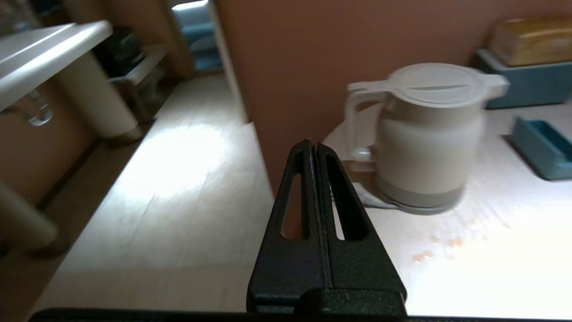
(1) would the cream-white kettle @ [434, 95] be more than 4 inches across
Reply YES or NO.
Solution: YES
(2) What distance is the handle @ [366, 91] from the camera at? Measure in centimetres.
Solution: 41.0
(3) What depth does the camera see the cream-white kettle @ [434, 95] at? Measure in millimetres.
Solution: 373
